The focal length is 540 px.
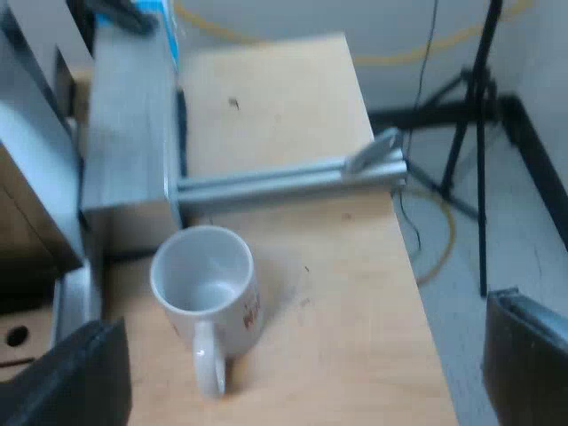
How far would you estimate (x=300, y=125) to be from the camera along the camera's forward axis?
2.098 feet

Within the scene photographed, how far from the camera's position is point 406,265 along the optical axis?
0.529 meters

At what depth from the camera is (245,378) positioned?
1.548ft

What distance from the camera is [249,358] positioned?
0.482m

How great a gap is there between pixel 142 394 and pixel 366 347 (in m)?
0.198

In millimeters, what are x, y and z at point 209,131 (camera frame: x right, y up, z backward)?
(-97, 108, -641)

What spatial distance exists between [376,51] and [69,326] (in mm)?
1159

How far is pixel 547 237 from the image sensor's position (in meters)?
1.414

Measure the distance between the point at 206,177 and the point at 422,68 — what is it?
3.508ft

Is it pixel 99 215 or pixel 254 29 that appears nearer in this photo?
pixel 99 215

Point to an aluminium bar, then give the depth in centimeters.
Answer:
[284,177], 55.9 centimeters

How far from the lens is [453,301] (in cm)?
132.4

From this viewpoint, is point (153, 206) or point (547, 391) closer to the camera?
point (547, 391)

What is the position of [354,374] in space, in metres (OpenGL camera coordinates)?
(0.054, -0.131, -0.469)

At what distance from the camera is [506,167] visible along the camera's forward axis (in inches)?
61.16

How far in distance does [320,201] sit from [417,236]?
90.1 centimetres

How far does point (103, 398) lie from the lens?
95 mm

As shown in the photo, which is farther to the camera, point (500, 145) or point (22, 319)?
point (500, 145)
